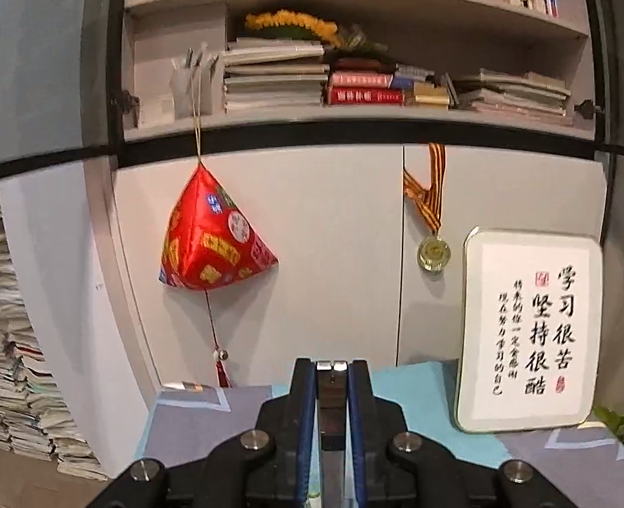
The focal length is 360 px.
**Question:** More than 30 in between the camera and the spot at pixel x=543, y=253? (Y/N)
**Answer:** N.

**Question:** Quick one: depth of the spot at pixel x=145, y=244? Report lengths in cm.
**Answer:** 60.7 cm.

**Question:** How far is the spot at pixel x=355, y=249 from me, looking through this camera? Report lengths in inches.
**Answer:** 25.2 in.

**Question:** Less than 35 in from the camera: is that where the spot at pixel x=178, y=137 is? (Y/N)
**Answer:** Y.

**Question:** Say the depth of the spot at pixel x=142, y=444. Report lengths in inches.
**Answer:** 14.2 in.

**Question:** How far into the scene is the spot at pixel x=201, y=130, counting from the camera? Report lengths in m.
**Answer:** 0.576 m.

